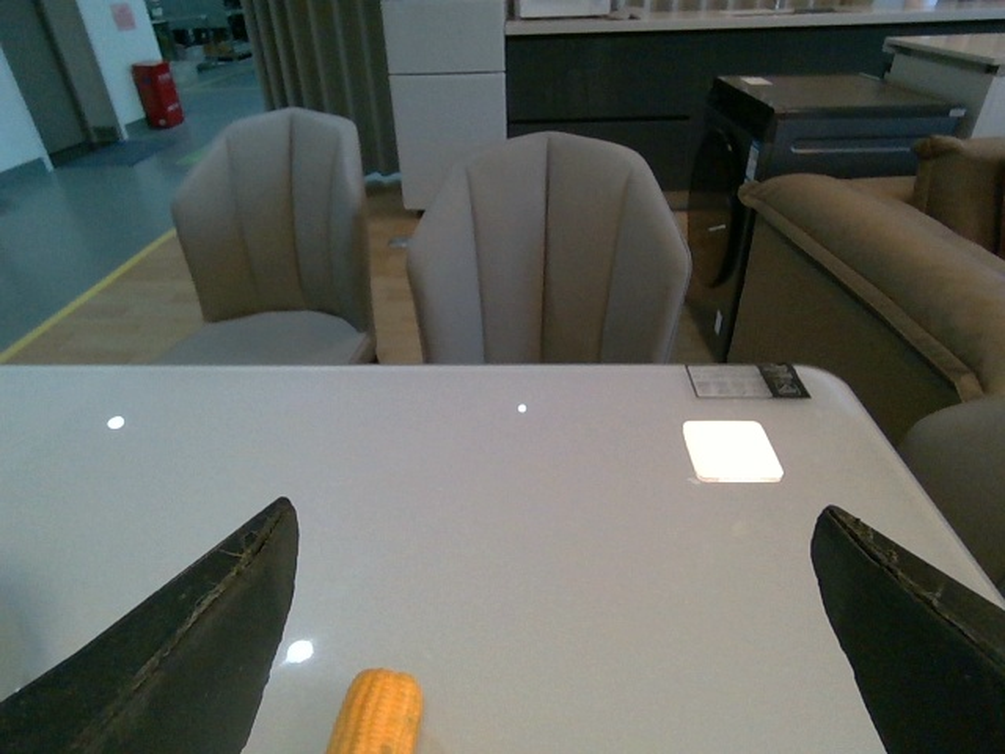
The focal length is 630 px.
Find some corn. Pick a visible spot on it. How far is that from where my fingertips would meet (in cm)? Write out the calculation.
Where the fingertips would meet: at (552, 525), depth ≈ 10.0 cm
Corn: at (382, 706), depth ≈ 37.1 cm
Forward = object depth - fingertip depth = 37.1 - 10.0 = 27.1 cm
Right of the fingertips ≈ -8.0 cm
Down from the fingertips ≈ 17.0 cm
Total distance = √(forward² + right² + down²) = √(27.1² + (-8.0)² + 17.0²) = 33.0 cm
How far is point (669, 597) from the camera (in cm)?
51.6
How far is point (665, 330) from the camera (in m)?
1.00
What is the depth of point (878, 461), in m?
0.67
